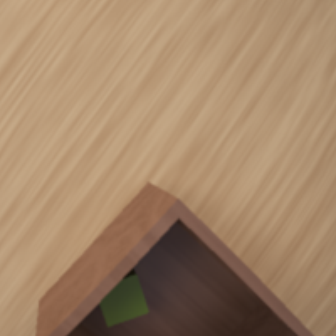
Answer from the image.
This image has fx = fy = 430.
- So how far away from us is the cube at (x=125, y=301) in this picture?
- 23.3 cm.
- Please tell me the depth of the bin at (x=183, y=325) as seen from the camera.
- 27.0 cm.
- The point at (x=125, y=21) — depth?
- 24.8 cm.
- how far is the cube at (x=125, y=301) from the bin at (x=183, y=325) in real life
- 5.8 cm.
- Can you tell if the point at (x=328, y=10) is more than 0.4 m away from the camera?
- No.
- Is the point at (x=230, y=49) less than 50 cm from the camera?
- Yes.
